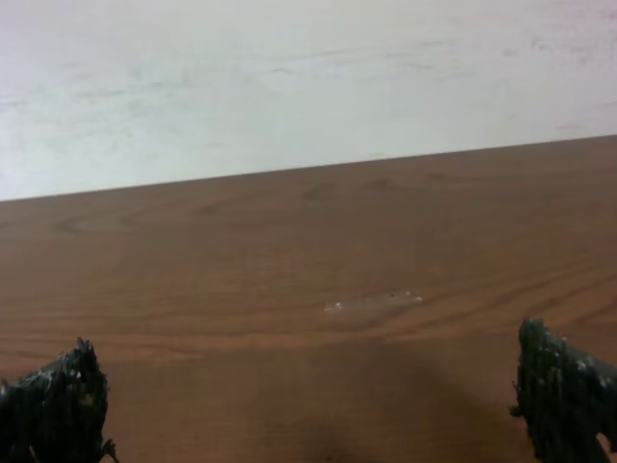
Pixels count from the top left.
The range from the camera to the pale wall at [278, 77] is 54.8 cm.
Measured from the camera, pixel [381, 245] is 42.6 cm away.
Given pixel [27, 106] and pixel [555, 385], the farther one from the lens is pixel [27, 106].
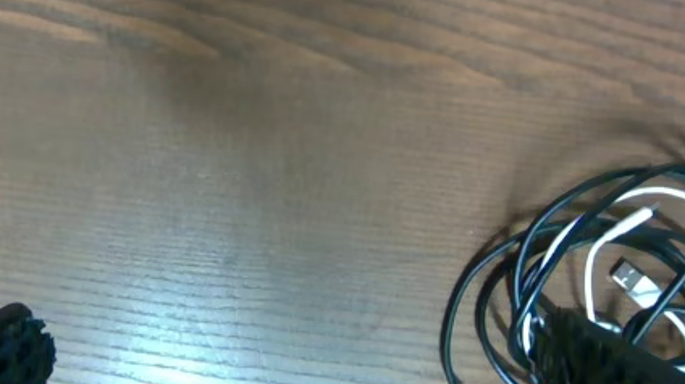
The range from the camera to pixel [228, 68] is 27.2 cm.
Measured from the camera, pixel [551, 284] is 31.5 cm away.
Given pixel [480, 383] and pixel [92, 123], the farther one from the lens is pixel [480, 383].
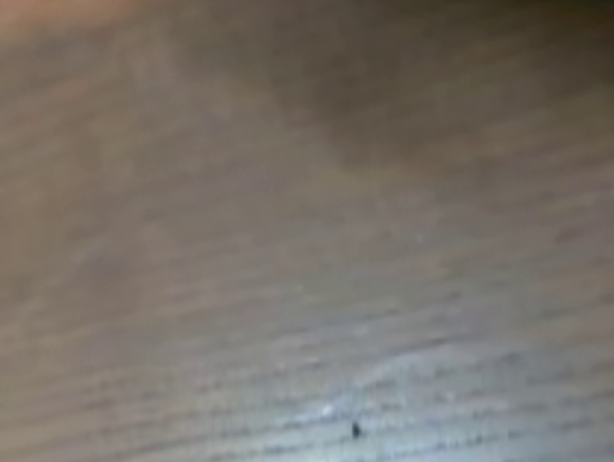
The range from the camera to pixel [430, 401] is 18.4 cm.
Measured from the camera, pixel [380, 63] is 18.3 cm away.
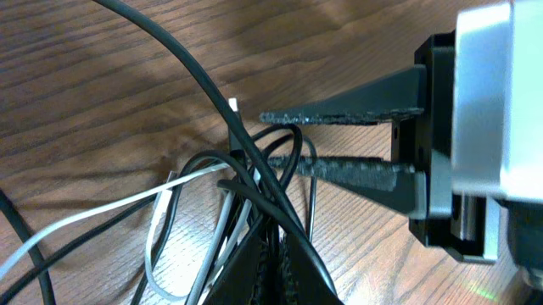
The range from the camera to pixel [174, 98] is 18.9 cm.
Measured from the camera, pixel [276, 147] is 21.3 cm away.
